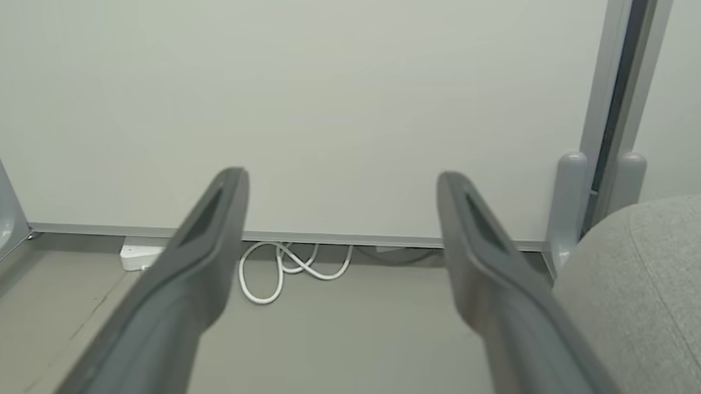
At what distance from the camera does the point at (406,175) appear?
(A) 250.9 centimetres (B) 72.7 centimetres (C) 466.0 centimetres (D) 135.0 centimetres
(B) 72.7 centimetres

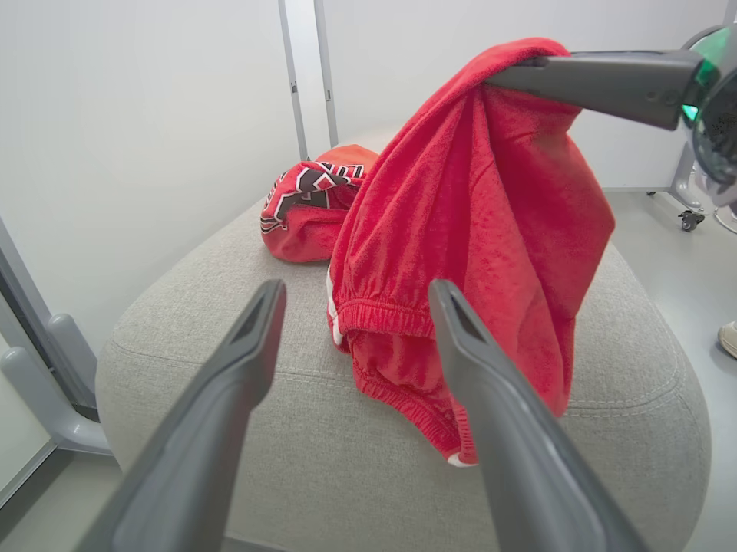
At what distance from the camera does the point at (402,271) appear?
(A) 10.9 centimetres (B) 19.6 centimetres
(B) 19.6 centimetres

